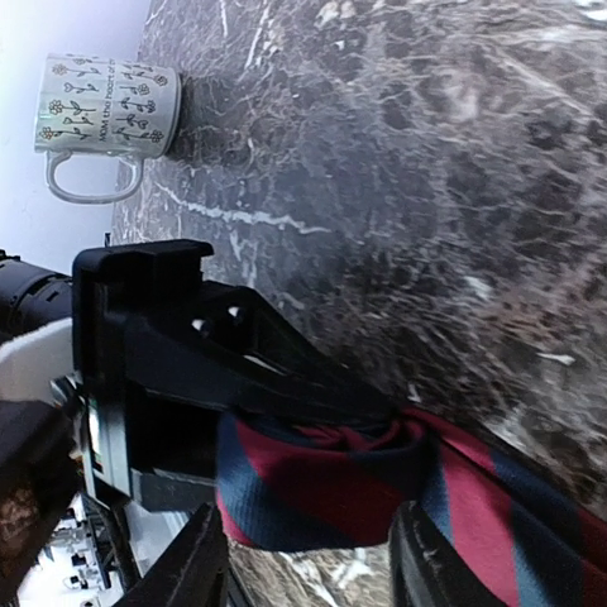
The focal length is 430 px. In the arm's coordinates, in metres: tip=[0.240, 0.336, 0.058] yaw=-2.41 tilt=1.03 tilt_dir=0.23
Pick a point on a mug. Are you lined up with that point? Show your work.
Mug: at (100, 106)
Spot straight below the gripper: (403, 488)
Offset right in the image ≈ -0.253 m
Offset up in the image ≈ 0.202 m
Image right, in the arm's axes = (cos(yaw), sin(yaw)) = (cos(-2.41), sin(-2.41)) = (-0.744, -0.668)
Image up, in the arm's axes = (-sin(yaw), cos(yaw)) = (0.668, -0.744)
Move = offset right × image right + offset up × image up = -0.253 × (-0.744, -0.668) + 0.202 × (0.668, -0.744) = (0.323, 0.019) m
New position = tip + move = (0.240, 0.336) + (0.323, 0.019) = (0.563, 0.355) m
Distance to move = √(0.323² + 0.019²) = 0.324 m
Lined up (within 0.02 m)? 0.324 ≥ 0.02, so no
